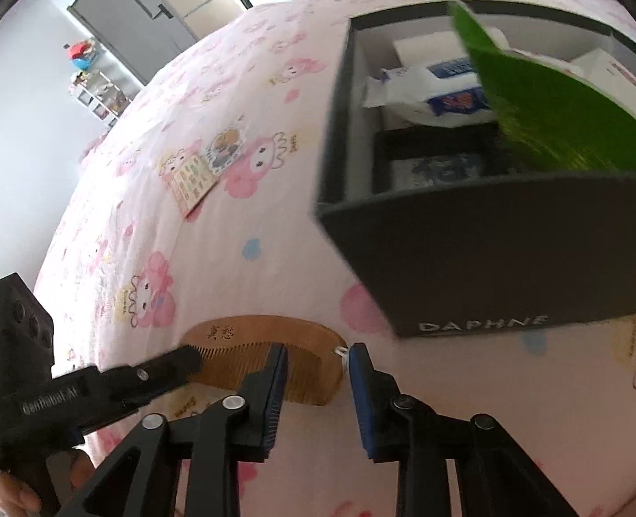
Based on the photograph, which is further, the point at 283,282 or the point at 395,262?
the point at 283,282

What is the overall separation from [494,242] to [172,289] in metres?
0.23

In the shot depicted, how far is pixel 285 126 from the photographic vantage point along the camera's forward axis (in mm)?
255

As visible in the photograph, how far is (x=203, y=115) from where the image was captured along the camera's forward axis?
37.5 centimetres

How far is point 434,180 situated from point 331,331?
10.1 centimetres

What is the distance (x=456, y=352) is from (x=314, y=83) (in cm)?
31.9

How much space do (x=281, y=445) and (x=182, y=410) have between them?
0.279ft

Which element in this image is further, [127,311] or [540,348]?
[127,311]

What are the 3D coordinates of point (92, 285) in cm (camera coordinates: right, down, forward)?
(-30.9, 3.0, 27.8)

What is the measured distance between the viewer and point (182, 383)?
0.13 metres

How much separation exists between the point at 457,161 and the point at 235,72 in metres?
0.48

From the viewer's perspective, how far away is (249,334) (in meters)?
0.15

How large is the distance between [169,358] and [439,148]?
0.20 metres

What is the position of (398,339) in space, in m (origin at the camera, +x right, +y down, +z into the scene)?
(0.043, 0.043, 0.137)

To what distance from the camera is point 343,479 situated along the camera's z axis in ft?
0.35

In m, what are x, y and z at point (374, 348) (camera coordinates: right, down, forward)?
(0.030, 0.048, 0.139)

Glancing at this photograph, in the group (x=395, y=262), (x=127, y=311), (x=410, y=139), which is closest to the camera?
(x=395, y=262)

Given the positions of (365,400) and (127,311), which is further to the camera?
(127,311)

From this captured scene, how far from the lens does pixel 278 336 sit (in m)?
0.14

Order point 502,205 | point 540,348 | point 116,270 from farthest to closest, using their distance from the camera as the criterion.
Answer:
point 116,270
point 540,348
point 502,205

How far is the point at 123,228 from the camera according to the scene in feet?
0.99

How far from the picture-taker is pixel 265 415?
71 mm

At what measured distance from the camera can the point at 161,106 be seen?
1.962 feet
